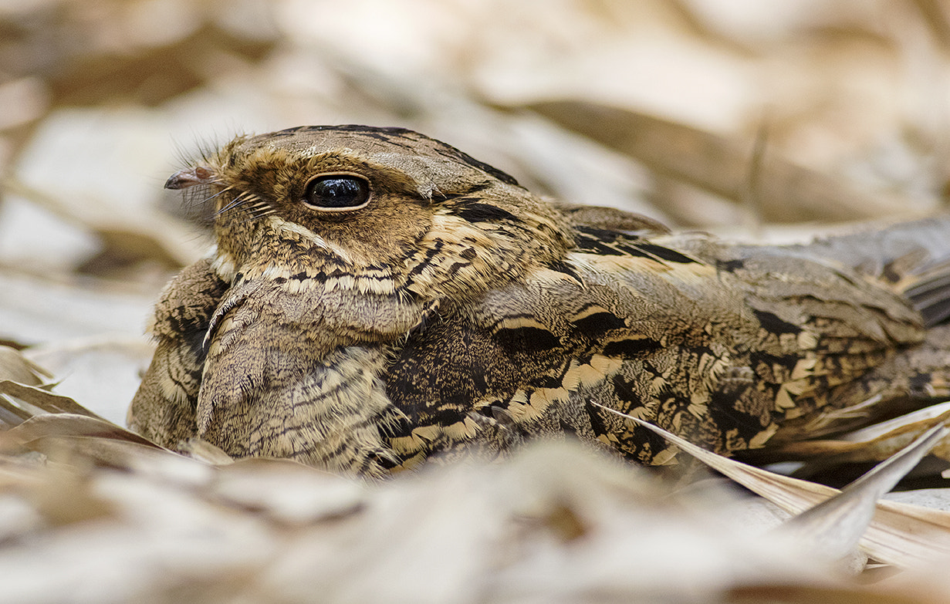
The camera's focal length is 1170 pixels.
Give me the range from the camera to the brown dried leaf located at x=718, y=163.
286mm or so.
